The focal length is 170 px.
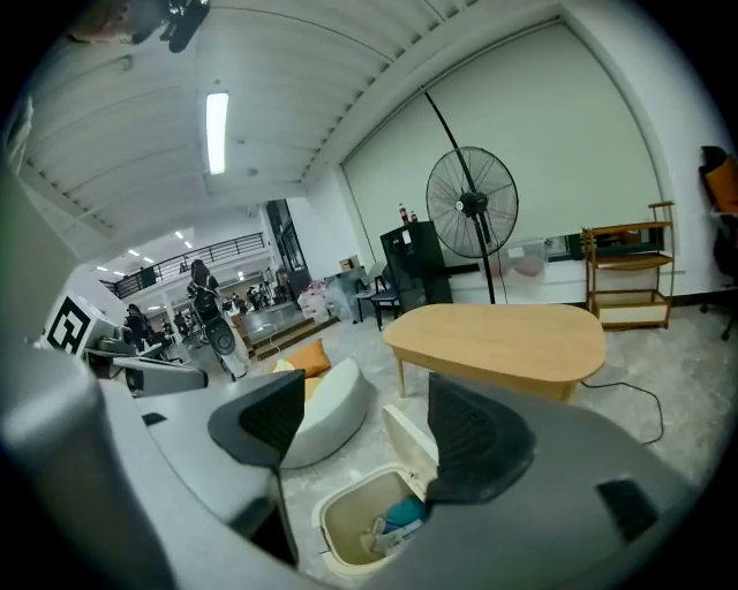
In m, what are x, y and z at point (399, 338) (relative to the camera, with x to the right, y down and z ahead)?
(0.165, 0.236, 0.839)

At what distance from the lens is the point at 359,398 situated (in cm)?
91.1

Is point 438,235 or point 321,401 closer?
point 321,401

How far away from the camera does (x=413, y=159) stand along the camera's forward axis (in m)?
1.748

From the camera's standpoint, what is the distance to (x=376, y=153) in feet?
6.769

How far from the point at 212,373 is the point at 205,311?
1.444m

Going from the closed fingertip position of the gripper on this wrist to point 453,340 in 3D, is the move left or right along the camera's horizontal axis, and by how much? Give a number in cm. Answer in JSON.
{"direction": "right", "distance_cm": 36.8}

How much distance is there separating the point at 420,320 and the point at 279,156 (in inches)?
122.57

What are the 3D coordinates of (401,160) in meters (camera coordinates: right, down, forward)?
(0.444, -1.628, 1.855)

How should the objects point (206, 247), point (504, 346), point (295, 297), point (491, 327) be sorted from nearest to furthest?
point (504, 346), point (491, 327), point (295, 297), point (206, 247)

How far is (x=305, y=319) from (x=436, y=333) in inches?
106.52

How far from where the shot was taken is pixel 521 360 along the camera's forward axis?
0.408m

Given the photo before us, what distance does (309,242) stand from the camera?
4.012 meters

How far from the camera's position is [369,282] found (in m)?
2.707

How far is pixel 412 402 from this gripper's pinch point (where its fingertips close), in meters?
1.062

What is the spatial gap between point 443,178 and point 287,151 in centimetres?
249.9

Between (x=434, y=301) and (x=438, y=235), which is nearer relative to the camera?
(x=438, y=235)

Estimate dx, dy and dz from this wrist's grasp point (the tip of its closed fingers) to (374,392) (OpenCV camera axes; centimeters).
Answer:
(6.2, 65.7, 100.5)

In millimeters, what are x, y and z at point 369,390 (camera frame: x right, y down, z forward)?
(23, 714, 1148)

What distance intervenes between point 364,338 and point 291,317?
2106mm

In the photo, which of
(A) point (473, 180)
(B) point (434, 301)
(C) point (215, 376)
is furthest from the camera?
(C) point (215, 376)

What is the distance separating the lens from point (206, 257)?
4505 millimetres

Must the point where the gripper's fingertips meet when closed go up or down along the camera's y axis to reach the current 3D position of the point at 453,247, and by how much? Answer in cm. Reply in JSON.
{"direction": "up", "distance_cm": 39.4}

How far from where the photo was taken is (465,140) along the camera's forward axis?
4.150 feet

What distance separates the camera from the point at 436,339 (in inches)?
28.30

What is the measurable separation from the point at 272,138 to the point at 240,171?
0.807 m

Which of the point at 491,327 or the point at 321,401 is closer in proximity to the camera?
the point at 491,327
